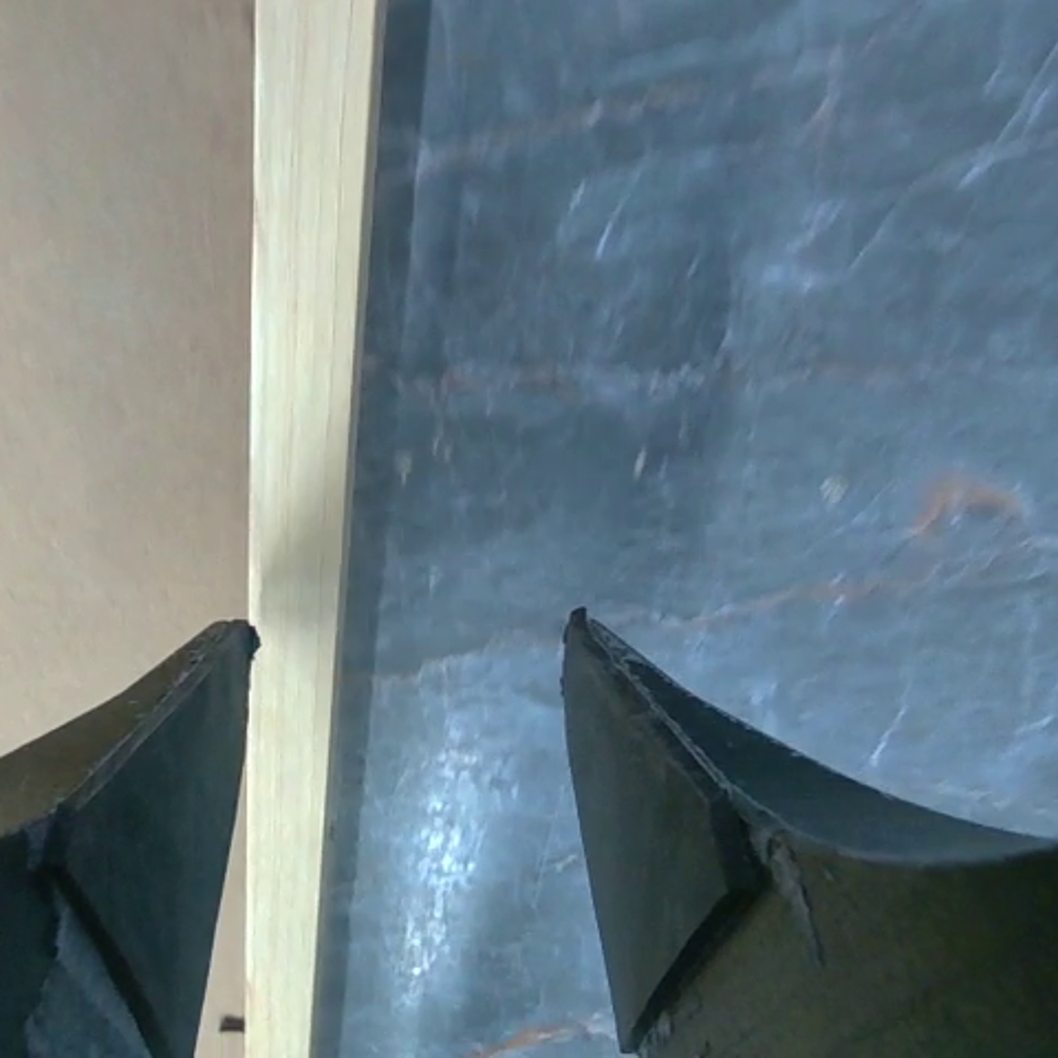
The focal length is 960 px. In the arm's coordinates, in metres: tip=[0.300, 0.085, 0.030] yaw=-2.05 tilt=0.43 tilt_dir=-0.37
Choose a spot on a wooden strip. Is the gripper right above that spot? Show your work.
Wooden strip: at (311, 148)
Where the gripper would land: (412, 562)
Gap right in the image ≈ -0.013 m
Gap up in the image ≈ 0.071 m
Image right, in the arm's axes = (cos(yaw), sin(yaw)) = (cos(-2.05), sin(-2.05)) = (-0.461, -0.887)
Image up, in the arm's axes = (-sin(yaw), cos(yaw)) = (0.887, -0.461)
Move = gap right · image right + gap up · image up = -0.013 · (-0.461, -0.887) + 0.071 · (0.887, -0.461) = (0.069, -0.021) m
New position = tip + move = (0.300, 0.085) + (0.069, -0.021) = (0.369, 0.064) m
Length of the move = √(0.069² + (-0.021)²) = 0.072 m
Lined up (within 0.02 m)? 0.072 ≥ 0.02, so no
